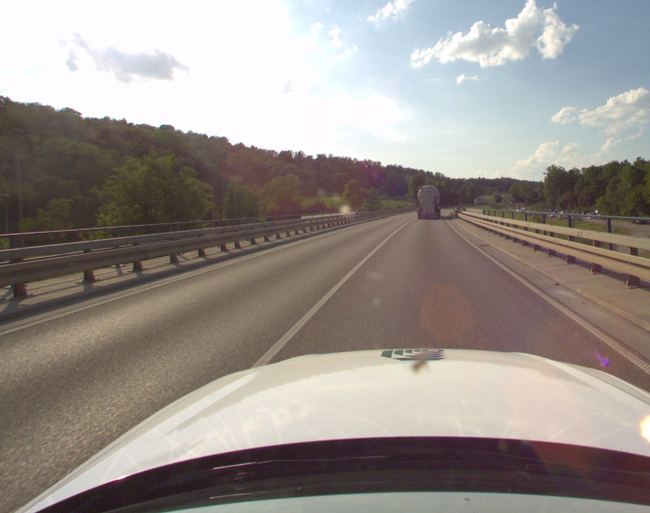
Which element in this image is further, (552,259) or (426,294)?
(552,259)

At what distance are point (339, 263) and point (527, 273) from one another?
491 centimetres

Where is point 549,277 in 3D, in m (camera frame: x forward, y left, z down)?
(7.37, -4.66, 0.48)

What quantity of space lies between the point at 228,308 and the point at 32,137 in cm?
4504

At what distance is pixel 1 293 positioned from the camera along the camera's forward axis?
8.38 meters

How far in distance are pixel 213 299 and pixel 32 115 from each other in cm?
4488

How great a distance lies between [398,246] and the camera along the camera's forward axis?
14.6 m

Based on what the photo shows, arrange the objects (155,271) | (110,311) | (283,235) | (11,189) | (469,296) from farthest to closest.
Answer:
(11,189)
(283,235)
(155,271)
(110,311)
(469,296)

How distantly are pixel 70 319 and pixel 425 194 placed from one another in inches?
1513

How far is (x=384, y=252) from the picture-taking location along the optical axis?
12896 mm

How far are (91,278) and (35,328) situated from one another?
3.24m

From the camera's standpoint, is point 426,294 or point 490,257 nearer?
point 426,294

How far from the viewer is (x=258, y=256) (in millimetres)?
13074

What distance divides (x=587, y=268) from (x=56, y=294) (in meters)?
10.0

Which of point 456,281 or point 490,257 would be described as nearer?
point 456,281

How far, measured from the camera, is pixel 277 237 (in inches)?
749

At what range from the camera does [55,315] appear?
269 inches

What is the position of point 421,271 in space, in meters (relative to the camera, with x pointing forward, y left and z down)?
(8.85, -2.28, 0.36)

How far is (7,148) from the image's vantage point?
1592 inches

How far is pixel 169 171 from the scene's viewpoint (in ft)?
140

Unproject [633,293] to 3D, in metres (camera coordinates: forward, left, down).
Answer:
(5.20, -4.71, 0.62)

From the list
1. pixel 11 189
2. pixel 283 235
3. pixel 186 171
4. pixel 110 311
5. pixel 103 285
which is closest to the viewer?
pixel 110 311

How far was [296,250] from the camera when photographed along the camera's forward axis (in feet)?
47.2
